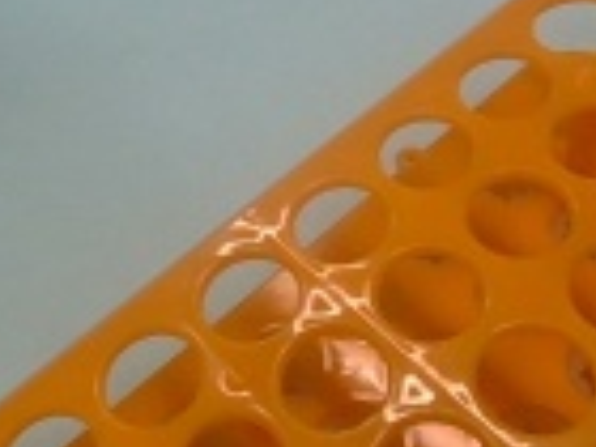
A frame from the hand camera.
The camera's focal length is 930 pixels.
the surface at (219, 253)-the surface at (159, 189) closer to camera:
surface at (219, 253)
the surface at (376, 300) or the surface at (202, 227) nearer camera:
surface at (376, 300)
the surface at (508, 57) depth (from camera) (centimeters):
19
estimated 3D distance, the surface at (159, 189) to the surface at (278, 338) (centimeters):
10
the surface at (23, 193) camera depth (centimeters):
26
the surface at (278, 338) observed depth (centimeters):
16
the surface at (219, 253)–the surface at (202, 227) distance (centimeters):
7
